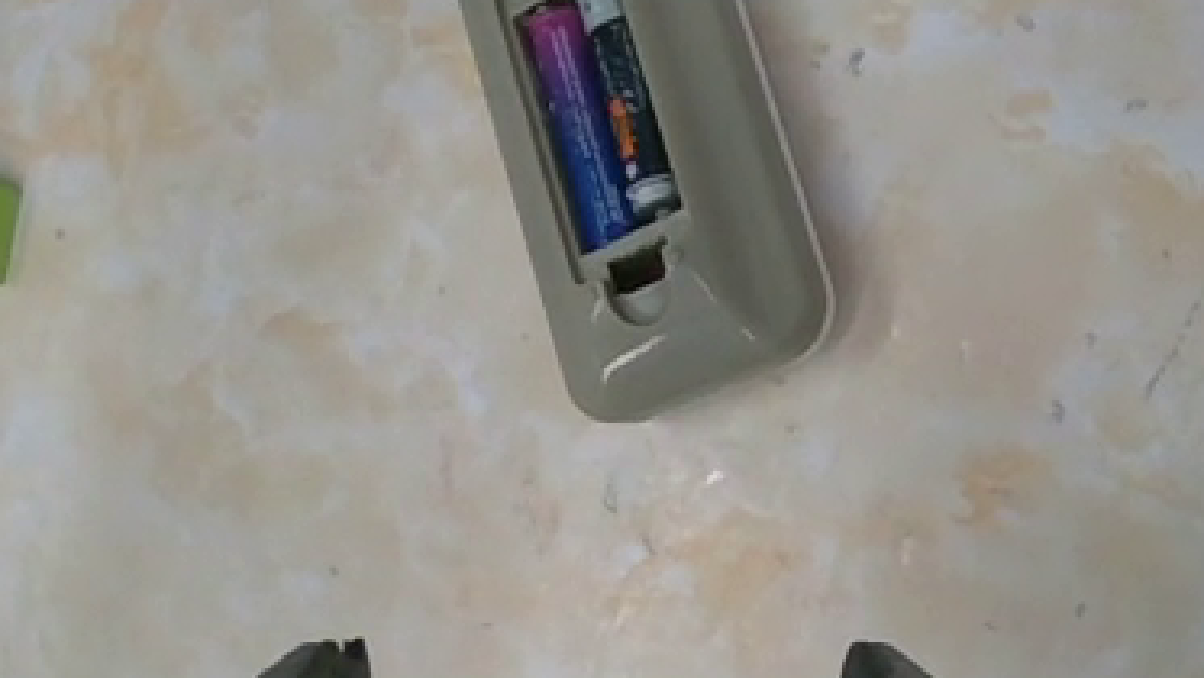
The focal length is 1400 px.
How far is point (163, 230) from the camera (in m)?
0.323
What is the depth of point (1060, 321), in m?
0.216
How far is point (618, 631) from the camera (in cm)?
26.0
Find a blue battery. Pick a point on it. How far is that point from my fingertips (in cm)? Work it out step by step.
Where the fingertips would meet: at (596, 670), depth ~ 14.9 cm
Blue battery: at (560, 50), depth ~ 23.8 cm
Ahead = object depth - fingertip depth = 23.8 - 14.9 = 8.9 cm
Right of the fingertips ~ -0.9 cm
Down from the fingertips ~ -9.3 cm
Total distance = sqrt(ahead**2 + right**2 + down**2) = sqrt(8.9**2 + (-0.9)**2 + (-9.3)**2) = 12.9 cm
